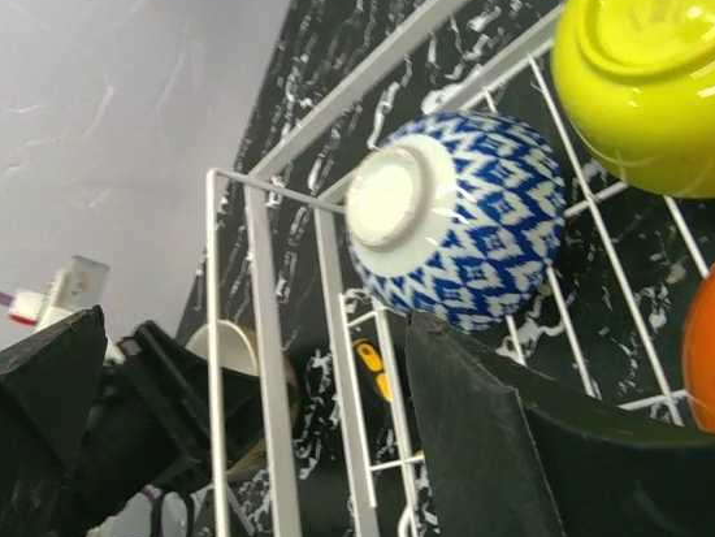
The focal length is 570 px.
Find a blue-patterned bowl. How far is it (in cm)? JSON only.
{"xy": [456, 191], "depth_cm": 24.3}
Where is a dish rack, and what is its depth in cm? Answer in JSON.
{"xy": [515, 61], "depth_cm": 28.1}
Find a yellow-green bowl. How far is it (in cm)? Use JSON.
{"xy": [690, 55], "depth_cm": 17.0}
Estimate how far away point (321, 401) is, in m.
0.423
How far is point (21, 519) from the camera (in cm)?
10.0
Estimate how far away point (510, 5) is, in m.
0.349
